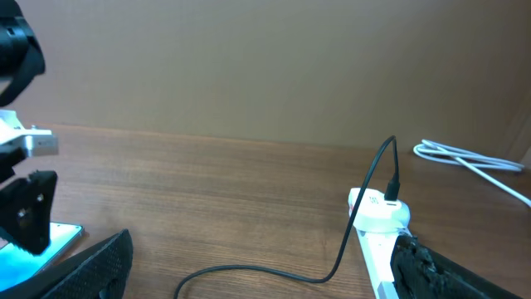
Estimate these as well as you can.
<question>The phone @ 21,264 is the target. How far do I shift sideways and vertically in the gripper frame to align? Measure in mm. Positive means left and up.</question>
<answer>(262, -162)</answer>
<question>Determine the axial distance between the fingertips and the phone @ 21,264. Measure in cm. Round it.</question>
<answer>14</answer>
